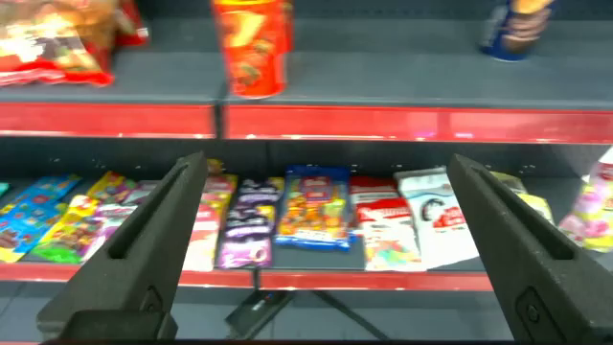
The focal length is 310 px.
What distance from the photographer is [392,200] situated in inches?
29.22

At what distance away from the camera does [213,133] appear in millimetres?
380

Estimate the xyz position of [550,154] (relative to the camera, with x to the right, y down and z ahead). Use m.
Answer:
(0.642, -0.060, 0.829)

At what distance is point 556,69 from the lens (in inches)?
17.22

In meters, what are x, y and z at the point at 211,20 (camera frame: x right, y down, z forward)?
(-0.173, -0.282, 0.562)

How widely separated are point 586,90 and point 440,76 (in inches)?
6.93

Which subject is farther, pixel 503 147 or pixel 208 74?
pixel 503 147

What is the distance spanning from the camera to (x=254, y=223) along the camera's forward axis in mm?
718

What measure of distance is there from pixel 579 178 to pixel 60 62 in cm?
116.6

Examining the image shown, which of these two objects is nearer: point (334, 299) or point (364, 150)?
point (364, 150)

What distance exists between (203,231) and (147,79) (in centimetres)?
37.2

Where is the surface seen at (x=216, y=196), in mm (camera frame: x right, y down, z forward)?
(-215, 46, 748)

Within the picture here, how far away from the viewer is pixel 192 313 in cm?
95.0

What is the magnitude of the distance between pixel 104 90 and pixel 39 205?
60.3 centimetres

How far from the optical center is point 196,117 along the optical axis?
14.71 inches

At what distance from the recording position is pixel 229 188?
783 mm

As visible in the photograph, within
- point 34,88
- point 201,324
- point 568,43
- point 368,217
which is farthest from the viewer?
point 201,324

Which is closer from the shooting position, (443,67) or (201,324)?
(443,67)

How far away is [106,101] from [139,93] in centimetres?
3.8

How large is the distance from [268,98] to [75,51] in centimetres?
25.8

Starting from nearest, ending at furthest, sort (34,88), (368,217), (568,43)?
(34,88)
(568,43)
(368,217)

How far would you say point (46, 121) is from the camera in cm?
38.8

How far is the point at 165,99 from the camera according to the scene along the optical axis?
37.4cm
